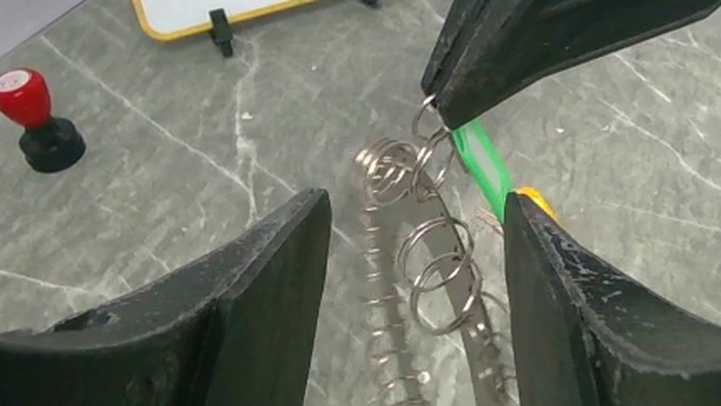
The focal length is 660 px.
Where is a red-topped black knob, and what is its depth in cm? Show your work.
Pixel: (52, 144)
Endpoints: (8, 72), (65, 167)
Size in the image = sqrt((65 - 8)**2 + (167 - 72)**2) = 111 px
Physical size ~ 7.9 cm
Depth = focal length * physical size / size in the image = 660 * 7.9 / 111 = 47.0 cm
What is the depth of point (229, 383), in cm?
8.5
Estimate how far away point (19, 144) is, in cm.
48.2
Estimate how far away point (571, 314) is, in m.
0.085
